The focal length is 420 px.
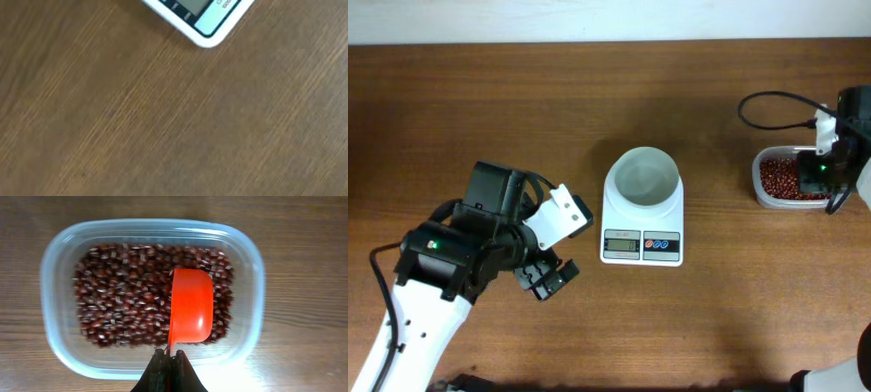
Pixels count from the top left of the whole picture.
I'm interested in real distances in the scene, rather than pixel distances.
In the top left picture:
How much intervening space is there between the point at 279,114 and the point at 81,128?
0.455ft

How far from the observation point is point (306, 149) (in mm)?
290

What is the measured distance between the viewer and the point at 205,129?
0.29m

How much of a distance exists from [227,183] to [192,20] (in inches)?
4.53

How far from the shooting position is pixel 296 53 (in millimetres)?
290

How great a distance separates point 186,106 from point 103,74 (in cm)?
6.3

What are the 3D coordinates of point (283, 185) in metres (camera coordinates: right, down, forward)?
(0.075, 0.060, 0.291)

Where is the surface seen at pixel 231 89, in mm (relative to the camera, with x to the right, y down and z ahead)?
(40, -6, 292)

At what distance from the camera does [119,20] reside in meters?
0.30

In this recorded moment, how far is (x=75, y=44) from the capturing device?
0.979 feet

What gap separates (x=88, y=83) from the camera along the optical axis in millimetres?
298

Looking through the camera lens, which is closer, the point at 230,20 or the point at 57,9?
the point at 230,20

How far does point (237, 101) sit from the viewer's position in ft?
0.96

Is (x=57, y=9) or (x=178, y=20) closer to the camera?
(x=178, y=20)

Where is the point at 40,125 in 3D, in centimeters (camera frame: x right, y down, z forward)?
(-9.5, 1.9, 30.0)

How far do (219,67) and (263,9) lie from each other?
0.05 meters

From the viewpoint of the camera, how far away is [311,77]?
11.39 inches

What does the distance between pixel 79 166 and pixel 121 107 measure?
5.1 centimetres

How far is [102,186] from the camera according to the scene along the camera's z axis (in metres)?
0.30

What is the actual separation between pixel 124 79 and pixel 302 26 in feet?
0.43
